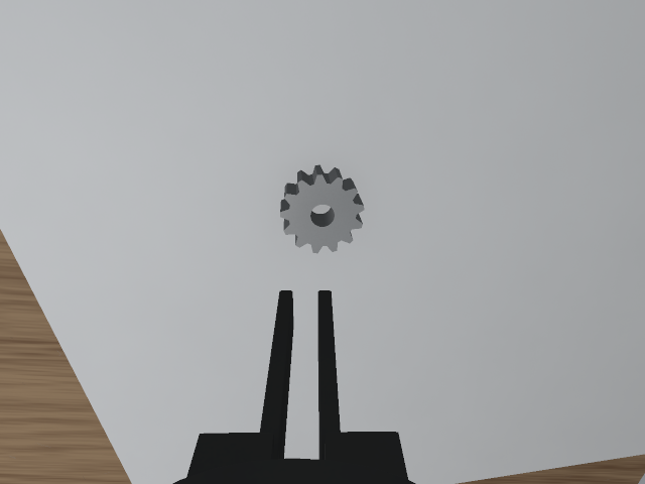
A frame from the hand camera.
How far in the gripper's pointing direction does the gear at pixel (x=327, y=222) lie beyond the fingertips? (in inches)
Roughly 3.2 inches ahead of the tips.
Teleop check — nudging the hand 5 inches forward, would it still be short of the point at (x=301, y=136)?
Nope
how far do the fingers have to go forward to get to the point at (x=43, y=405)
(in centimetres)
8.6 centimetres forward.
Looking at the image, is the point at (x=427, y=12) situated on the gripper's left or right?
I'm going with right.
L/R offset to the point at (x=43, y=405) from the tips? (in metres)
I'd say 0.171 metres left.
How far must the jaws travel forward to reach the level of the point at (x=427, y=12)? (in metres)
It's 0.098 metres.
